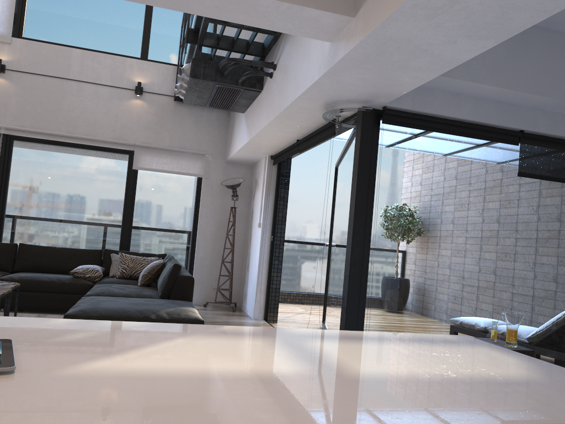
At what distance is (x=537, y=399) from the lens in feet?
3.29

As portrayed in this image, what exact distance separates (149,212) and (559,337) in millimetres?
5075

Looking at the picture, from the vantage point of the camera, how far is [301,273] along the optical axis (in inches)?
332

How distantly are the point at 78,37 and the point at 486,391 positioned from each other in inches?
275

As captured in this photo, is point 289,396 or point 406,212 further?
point 406,212

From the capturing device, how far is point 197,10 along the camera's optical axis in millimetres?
2725

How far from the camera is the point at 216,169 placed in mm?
6962

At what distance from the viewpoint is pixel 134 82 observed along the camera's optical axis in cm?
669

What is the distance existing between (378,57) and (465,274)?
2.04 meters

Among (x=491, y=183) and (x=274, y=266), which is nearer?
(x=491, y=183)

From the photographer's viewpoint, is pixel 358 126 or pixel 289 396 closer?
pixel 289 396

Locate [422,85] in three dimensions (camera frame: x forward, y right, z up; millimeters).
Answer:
(3652, 1048, 997)

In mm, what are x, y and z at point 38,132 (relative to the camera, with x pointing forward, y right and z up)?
(6326, -3150, 1128)

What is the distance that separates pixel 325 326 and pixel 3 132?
4.74m

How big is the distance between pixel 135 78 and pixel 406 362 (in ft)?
20.9

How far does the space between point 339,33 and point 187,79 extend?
2505 mm

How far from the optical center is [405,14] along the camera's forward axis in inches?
86.7

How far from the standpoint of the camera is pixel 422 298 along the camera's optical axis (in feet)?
12.5

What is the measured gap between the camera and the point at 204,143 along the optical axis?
6928mm

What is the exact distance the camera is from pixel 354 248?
3639mm

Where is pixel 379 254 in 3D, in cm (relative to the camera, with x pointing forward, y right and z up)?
(373, 74, -27)

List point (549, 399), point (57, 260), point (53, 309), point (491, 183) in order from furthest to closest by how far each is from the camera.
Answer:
point (57, 260)
point (53, 309)
point (491, 183)
point (549, 399)

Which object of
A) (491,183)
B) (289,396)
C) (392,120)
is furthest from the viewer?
(491,183)
